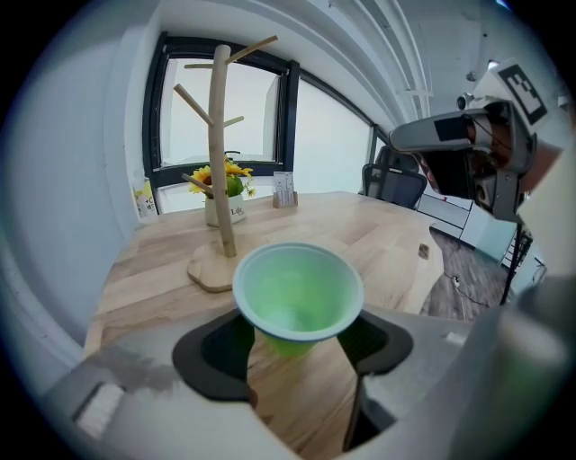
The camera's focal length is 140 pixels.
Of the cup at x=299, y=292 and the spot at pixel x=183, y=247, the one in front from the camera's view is the cup at x=299, y=292.
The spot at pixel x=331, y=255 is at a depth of 10.6 centimeters.
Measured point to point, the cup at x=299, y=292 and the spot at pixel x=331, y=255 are 4.4 centimeters apart.
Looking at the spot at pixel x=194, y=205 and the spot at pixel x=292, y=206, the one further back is the spot at pixel x=194, y=205.
